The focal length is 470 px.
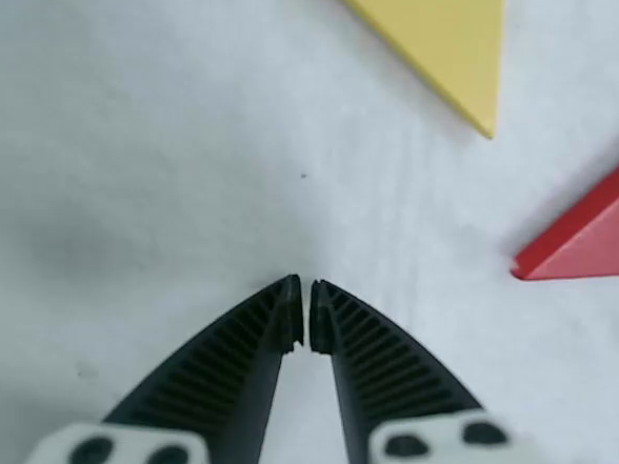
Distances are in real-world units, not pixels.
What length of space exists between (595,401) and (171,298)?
12.4 centimetres

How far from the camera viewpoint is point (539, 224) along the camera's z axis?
0.116 metres

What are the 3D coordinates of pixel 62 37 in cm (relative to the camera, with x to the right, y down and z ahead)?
(-5.3, -4.2, 10.5)

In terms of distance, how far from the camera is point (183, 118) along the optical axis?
11.0cm

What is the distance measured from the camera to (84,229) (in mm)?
121

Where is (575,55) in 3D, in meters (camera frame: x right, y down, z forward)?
(0.058, -0.039, 0.102)

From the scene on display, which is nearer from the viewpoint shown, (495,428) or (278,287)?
(495,428)

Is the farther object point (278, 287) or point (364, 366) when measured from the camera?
point (278, 287)

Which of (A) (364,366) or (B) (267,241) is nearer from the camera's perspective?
(A) (364,366)

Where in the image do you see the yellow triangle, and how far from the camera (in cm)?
(434, 25), 9.4 cm

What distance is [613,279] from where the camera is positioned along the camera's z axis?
121 mm

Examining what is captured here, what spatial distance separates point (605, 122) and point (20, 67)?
0.435 feet

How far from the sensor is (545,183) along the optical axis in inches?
4.42

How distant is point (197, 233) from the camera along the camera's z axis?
4.75 inches

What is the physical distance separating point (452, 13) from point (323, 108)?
0.108 ft

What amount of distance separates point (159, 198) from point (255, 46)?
43 millimetres

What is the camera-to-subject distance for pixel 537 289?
0.123 m

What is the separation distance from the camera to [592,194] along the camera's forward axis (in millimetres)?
111
